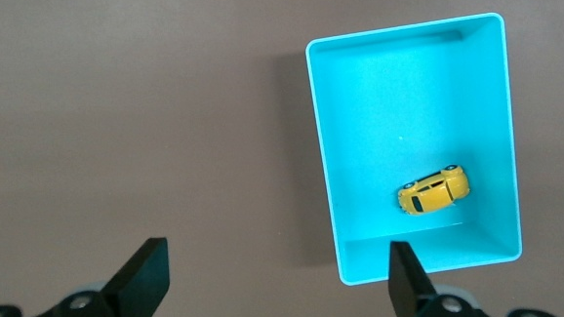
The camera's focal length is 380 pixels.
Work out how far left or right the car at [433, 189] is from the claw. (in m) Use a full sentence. To line the gripper up with the car at [433, 189], it needs to move 0.198 meters to the right.
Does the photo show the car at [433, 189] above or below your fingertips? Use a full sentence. The car at [433, 189] appears above the fingertips in the photo.
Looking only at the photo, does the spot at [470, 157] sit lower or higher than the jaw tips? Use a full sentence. In the photo, the spot at [470, 157] appears higher than the jaw tips.
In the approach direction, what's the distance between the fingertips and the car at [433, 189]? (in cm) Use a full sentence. Ignoring sideways offset, the car at [433, 189] is ahead of the fingertips along the approach axis by 37.0 centimeters.
